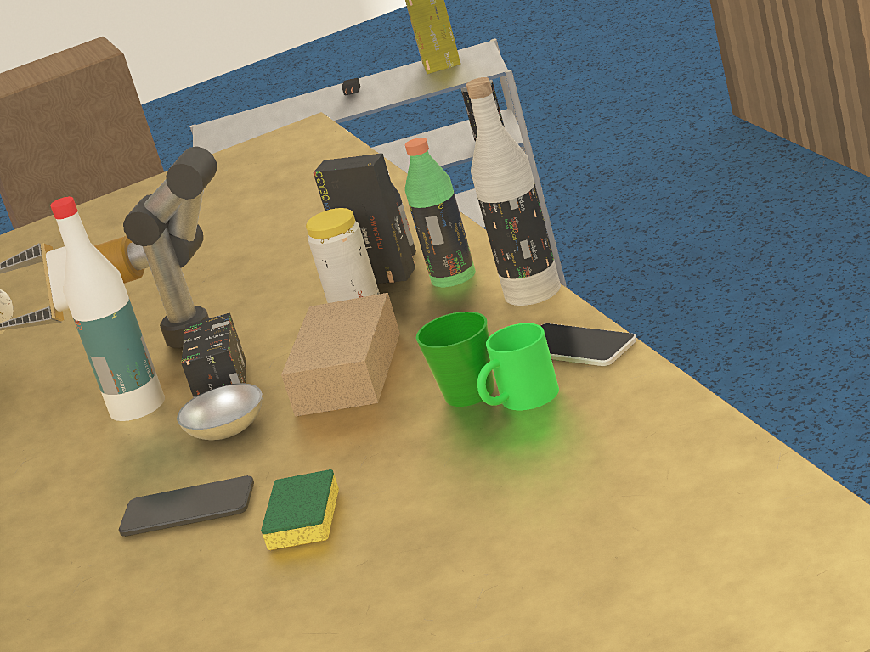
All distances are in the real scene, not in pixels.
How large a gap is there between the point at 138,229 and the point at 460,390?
0.56m

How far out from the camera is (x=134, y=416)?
255.3cm

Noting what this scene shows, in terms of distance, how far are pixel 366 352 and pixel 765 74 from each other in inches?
117.55

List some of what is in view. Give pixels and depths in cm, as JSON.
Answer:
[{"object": "sponge", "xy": [300, 509], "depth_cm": 217.6}, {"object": "bowl", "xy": [221, 411], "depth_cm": 249.2}]

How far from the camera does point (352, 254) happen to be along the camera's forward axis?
8.579 feet

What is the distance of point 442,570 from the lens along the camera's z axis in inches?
80.52

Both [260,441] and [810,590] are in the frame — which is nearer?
[810,590]

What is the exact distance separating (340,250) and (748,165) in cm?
269.1

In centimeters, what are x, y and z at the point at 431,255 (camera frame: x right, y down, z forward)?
(-0.5, -9.5, 265.7)

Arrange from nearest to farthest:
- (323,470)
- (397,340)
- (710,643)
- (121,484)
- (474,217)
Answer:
(710,643)
(323,470)
(121,484)
(397,340)
(474,217)

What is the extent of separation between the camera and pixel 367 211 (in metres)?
2.69

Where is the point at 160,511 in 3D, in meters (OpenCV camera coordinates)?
(-0.323, 0.218, 2.298)

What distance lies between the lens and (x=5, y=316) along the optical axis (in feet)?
9.27

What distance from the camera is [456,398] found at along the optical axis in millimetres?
2349

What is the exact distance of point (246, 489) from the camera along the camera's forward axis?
2291mm

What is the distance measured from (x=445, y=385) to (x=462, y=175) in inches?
128.18

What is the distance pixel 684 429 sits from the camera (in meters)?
2.17
